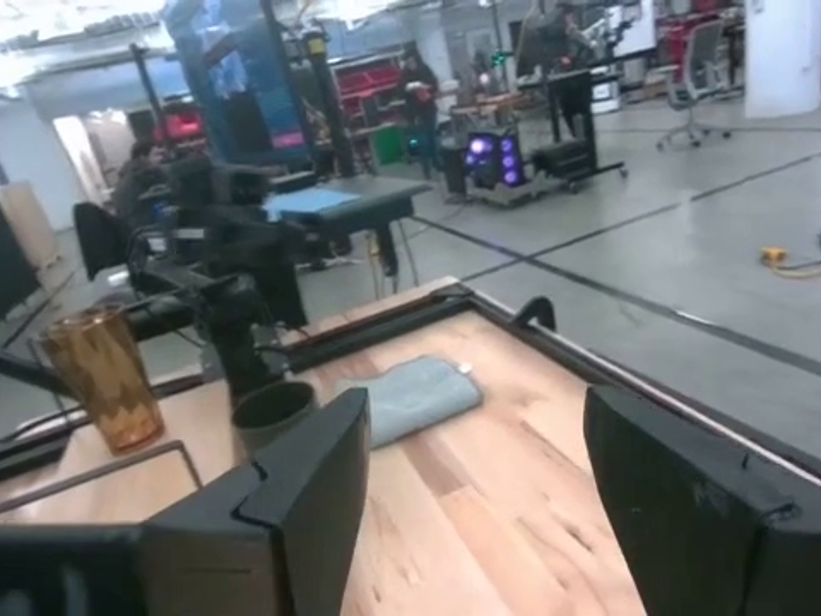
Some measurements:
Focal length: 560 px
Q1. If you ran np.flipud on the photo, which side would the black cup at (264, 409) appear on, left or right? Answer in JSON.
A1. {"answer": "left"}

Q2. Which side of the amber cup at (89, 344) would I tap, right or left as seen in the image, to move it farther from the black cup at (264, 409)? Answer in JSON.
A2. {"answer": "right"}

